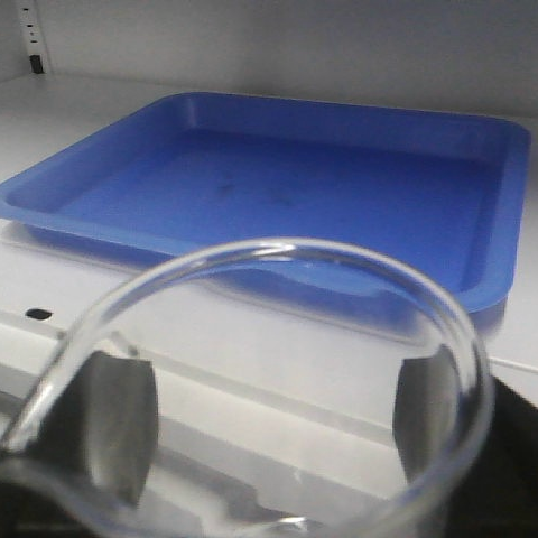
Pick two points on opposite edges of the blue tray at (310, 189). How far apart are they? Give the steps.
Real span ≈ 32.4 cm
Edge pixels: (59, 152), (519, 220)
Span in the image = sqrt((519 - 59)^2 + (220 - 152)^2) = 465 px
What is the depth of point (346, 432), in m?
0.221
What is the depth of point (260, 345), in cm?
26.5
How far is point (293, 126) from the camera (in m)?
0.508
